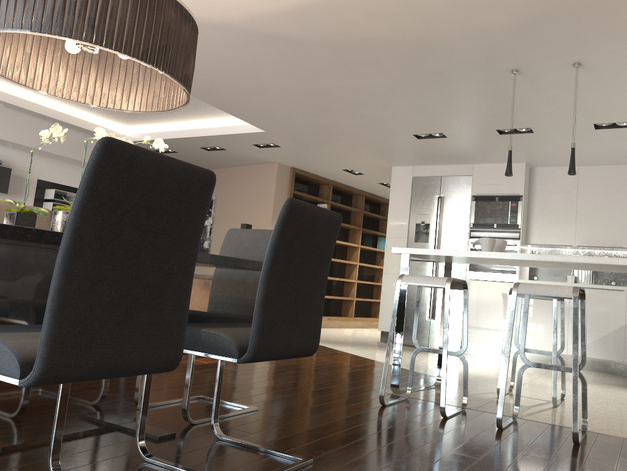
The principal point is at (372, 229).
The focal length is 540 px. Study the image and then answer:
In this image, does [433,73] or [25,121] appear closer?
[433,73]

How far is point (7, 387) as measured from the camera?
1.89m

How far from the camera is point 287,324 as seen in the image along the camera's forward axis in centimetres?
190

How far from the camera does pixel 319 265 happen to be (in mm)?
2052

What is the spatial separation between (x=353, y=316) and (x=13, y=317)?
26.0ft

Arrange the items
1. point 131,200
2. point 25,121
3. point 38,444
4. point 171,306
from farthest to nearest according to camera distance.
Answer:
1. point 25,121
2. point 38,444
3. point 171,306
4. point 131,200

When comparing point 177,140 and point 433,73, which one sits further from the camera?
point 177,140

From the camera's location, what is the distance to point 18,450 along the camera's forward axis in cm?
191

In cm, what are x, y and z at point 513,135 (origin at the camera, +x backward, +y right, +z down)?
(-586, 153, -103)

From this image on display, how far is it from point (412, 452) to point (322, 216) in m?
1.12

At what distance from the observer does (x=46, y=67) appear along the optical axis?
2106 millimetres

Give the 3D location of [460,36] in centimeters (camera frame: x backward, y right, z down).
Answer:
(-378, 62, -136)

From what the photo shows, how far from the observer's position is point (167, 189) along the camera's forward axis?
137cm

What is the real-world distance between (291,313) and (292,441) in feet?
2.45

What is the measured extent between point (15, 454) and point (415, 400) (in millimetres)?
2266

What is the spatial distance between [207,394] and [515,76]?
3291 millimetres

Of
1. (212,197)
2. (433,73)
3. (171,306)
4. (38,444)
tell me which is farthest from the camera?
(212,197)

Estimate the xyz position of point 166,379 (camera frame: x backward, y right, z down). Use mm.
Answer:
(-3427, -1311, 952)

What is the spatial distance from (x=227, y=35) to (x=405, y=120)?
2183mm

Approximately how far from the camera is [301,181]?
354 inches

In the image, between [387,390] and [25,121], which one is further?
[25,121]

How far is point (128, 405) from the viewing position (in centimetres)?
234

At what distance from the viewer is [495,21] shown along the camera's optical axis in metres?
3.53
